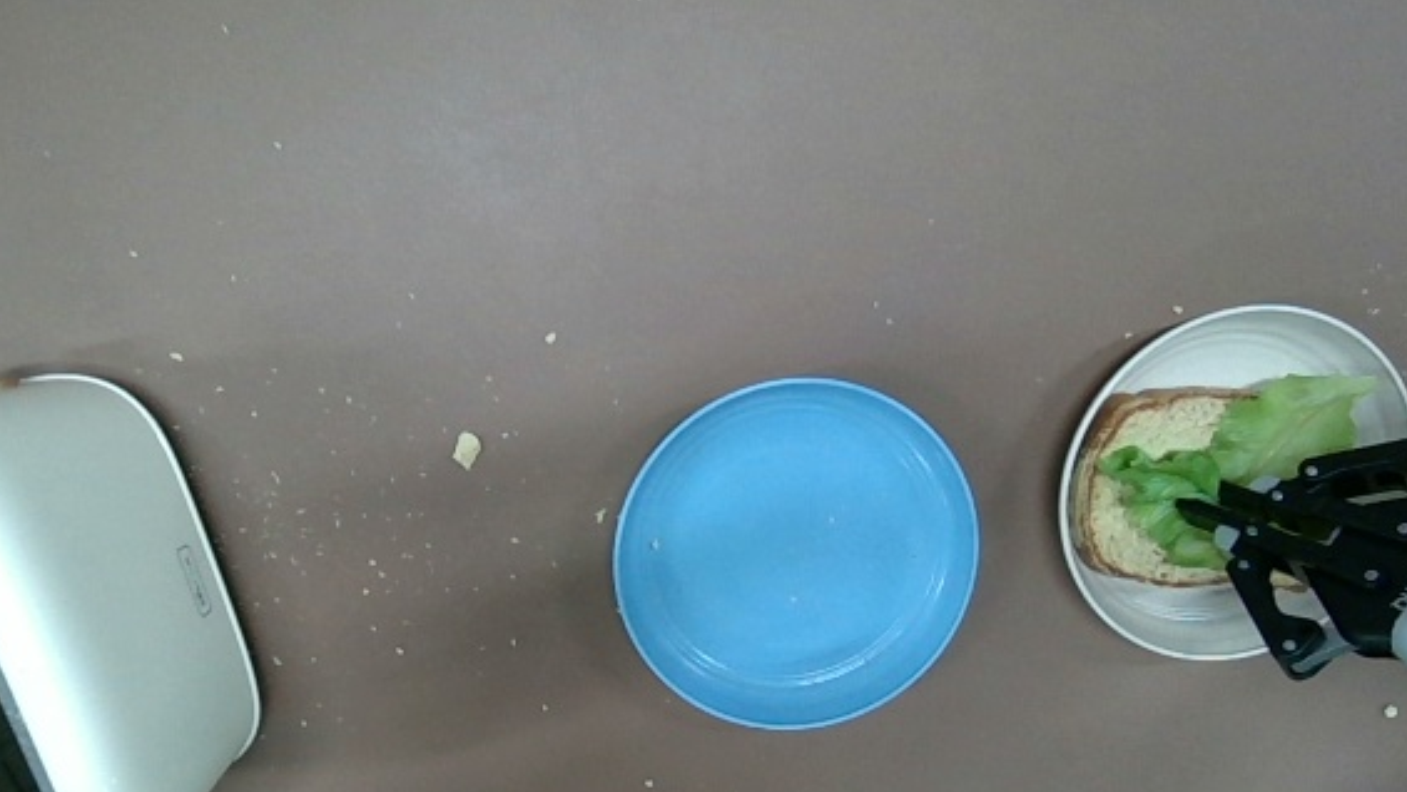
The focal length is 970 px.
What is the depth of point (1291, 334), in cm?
50.5
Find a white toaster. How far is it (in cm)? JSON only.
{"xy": [31, 591], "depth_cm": 37.2}
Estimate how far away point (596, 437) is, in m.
0.522
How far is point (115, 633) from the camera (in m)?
0.410
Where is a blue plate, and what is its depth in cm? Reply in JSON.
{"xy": [800, 529], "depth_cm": 53.4}
